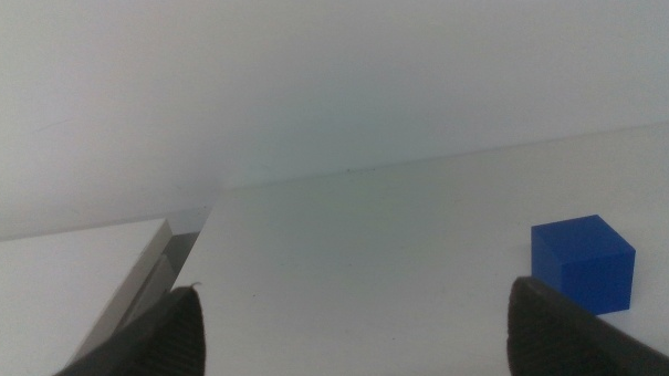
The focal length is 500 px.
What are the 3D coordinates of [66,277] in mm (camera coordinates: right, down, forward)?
(-280, 93, 532)

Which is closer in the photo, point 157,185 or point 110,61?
point 110,61

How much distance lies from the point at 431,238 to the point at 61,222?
1.672ft

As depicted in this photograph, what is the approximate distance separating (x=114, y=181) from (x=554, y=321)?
2.150ft

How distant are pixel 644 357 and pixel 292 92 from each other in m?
0.552

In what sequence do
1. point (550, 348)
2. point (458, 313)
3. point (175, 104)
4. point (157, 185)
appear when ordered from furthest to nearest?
point (157, 185) > point (175, 104) > point (458, 313) > point (550, 348)

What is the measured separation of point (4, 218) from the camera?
27.04 inches

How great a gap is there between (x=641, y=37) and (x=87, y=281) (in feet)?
2.161

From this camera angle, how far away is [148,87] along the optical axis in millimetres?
603

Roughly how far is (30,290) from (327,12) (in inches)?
16.90

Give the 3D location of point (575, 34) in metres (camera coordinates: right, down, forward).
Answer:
(0.274, -0.174, 0.568)

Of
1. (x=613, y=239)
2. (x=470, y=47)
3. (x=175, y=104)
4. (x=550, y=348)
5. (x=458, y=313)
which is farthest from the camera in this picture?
(x=175, y=104)

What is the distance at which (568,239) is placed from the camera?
35.1cm

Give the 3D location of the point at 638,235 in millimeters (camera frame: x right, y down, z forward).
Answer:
(258, 40, 421)

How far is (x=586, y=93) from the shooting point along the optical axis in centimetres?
59.7

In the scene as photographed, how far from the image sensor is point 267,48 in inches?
22.83

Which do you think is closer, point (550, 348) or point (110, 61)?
point (550, 348)

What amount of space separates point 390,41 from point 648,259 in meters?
0.342

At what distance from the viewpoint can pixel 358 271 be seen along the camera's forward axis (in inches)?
17.73

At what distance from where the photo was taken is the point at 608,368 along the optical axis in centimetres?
7.7

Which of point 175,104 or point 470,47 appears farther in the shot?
point 175,104

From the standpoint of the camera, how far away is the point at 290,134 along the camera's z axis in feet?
2.057

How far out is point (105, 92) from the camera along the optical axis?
60.6cm
